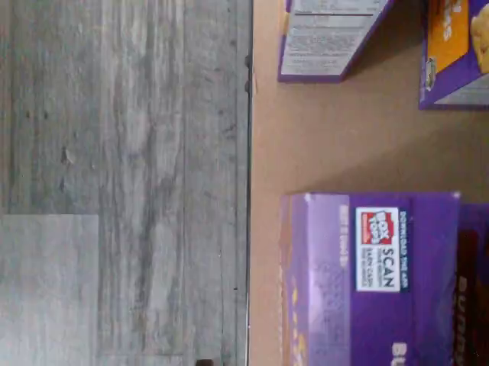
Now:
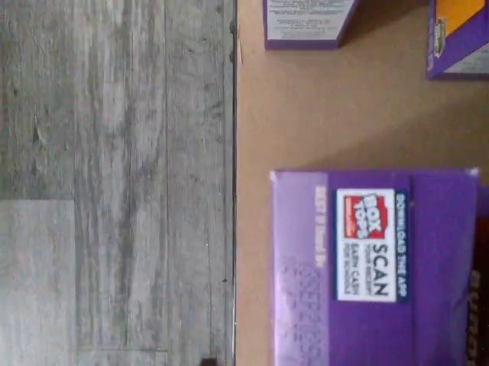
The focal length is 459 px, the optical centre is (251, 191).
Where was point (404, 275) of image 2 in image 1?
[406, 271]
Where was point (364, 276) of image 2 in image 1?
[376, 272]
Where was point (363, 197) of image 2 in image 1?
[375, 213]
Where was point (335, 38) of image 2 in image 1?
[339, 74]
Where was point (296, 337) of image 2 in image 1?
[325, 319]
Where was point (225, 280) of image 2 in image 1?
[235, 288]
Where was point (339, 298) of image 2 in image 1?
[358, 289]
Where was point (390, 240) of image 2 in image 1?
[395, 245]
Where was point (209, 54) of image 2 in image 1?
[223, 83]
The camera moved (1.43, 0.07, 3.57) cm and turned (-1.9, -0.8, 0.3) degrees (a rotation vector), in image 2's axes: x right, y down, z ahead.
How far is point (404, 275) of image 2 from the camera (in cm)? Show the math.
Match in image 1: (406, 271)
Lens distortion: small
Corrected for the turn = (406, 271) rotated by (1.9, 0.8, -0.3) degrees = (413, 255)
Parallax in y = 255 - 275 = -20 px
Pixels from centre = 255 - 191 = 64 px
Depth = (focal length * move down - pixels from centre * move ahead) / parallax = (459 * 0.07 - 64 * 3.57) / (-20) = (32.13 - 228.48) / (-20) = -196.35 / (-20) = 9.8 cm
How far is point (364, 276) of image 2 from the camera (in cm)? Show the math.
Match in image 1: (376, 272)
Lens distortion: small
Corrected for the turn = (376, 272) rotated by (1.9, 0.8, -0.3) degrees = (383, 256)
Parallax in y = 256 - 276 = -20 px
Pixels from centre = 256 - 191 = 65 px
Depth = (focal length * move down - pixels from centre * move ahead) / parallax = (459 * 0.07 - 65 * 3.57) / (-20) = (32.13 - 232.05) / (-20) = -199.92 / (-20) = 10.0 cm
